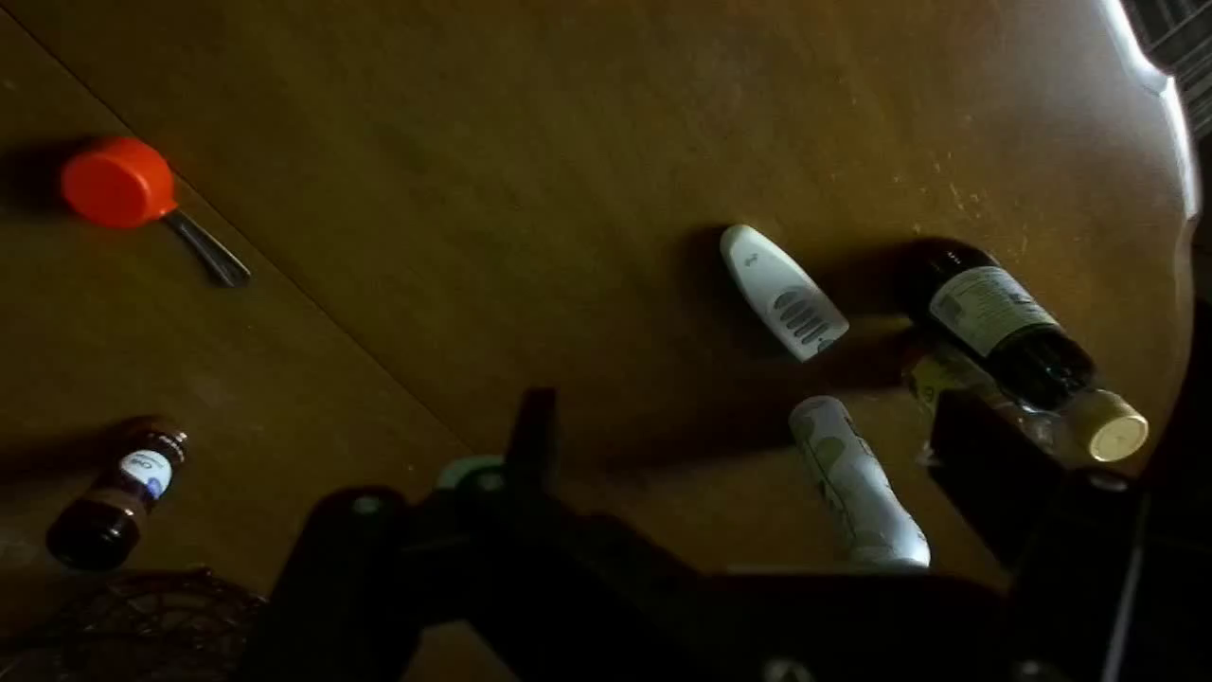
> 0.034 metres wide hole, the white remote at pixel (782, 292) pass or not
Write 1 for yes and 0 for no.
0
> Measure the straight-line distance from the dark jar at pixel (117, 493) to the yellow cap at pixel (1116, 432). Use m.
0.627 metres.
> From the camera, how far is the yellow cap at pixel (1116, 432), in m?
0.379 metres.
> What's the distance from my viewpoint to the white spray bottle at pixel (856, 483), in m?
0.525 metres.
